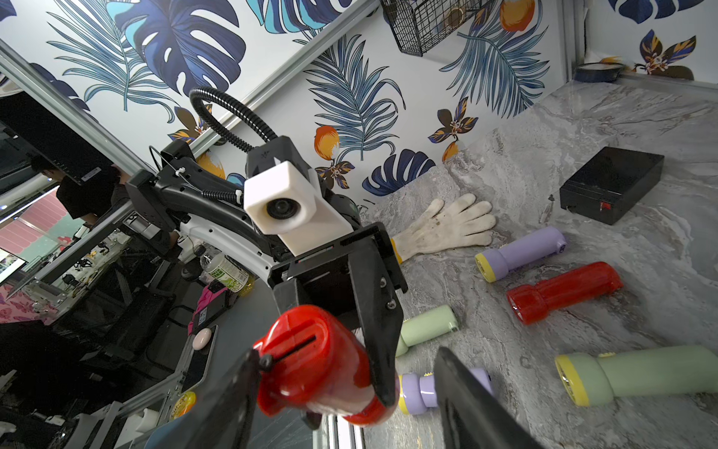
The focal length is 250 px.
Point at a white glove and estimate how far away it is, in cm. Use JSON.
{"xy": [460, 226], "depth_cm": 51.6}
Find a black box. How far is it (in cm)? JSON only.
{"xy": [619, 175], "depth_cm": 36.6}
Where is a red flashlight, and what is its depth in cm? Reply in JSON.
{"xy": [592, 281], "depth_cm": 31.8}
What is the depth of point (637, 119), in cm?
45.8
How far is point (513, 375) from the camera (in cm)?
32.6
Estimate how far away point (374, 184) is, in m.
0.784
